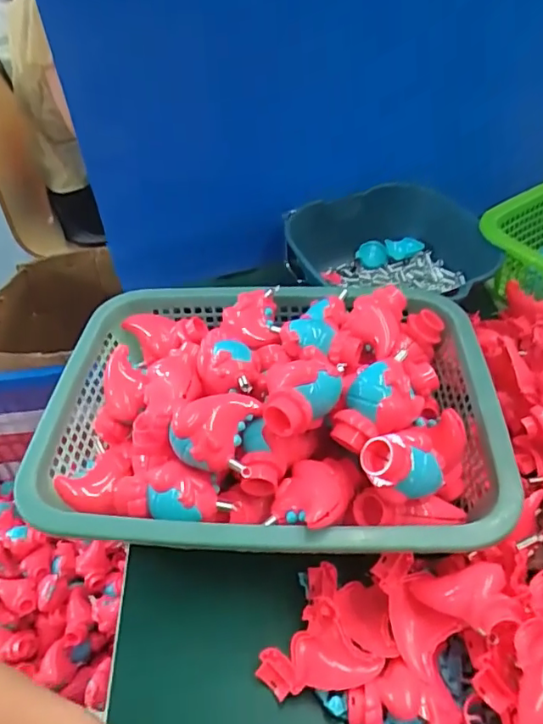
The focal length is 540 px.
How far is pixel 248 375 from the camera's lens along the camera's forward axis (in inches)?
16.31

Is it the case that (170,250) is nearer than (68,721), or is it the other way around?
(68,721)

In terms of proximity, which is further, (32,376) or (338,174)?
(32,376)

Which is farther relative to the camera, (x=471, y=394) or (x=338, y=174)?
(x=338, y=174)

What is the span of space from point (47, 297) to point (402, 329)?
111.0 cm

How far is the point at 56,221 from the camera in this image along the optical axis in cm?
130.6

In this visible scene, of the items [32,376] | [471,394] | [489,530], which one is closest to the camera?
[489,530]

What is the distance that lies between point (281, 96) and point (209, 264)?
353 millimetres

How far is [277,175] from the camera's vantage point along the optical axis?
559mm

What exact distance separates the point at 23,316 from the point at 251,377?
46.23 inches

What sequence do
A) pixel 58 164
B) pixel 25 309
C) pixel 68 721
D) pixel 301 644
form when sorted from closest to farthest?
1. pixel 68 721
2. pixel 301 644
3. pixel 58 164
4. pixel 25 309

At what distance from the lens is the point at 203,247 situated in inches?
26.29

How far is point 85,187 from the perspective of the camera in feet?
3.965

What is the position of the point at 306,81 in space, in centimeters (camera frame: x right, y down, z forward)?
(2.4, -19.3, 37.1)

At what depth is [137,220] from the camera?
0.625 metres

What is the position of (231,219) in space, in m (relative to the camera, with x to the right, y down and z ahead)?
(-0.045, -0.160, 0.601)

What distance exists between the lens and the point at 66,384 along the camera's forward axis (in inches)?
18.18

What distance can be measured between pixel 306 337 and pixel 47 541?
0.692 meters

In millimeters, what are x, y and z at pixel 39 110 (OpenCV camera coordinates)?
(-494, -536, 1146)

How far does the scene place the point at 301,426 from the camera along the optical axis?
1.185 ft

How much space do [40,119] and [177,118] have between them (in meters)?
0.998

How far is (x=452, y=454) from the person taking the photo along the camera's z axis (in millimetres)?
391

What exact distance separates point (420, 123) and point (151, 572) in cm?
54.7
